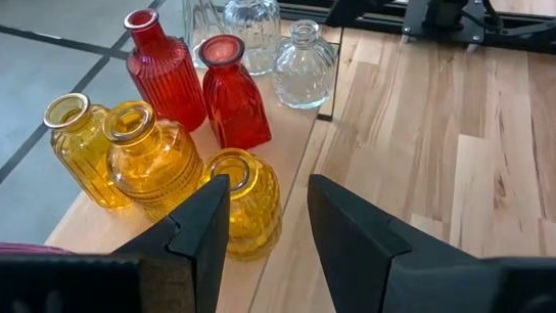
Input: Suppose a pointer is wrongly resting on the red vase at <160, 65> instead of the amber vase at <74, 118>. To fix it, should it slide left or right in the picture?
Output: left
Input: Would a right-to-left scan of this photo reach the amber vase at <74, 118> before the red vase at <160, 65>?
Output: no
